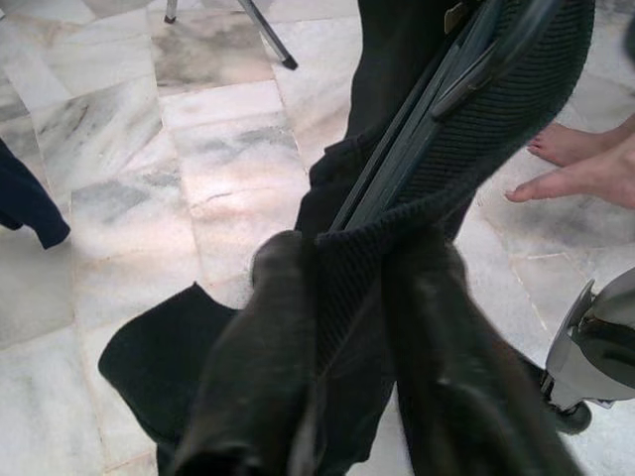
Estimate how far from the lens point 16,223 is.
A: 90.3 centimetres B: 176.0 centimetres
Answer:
A
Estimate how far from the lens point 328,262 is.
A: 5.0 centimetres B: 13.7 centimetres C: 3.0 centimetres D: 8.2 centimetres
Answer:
D
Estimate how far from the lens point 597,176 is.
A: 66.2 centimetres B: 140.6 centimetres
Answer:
A
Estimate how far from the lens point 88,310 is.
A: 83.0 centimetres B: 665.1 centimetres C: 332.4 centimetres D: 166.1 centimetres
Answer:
A
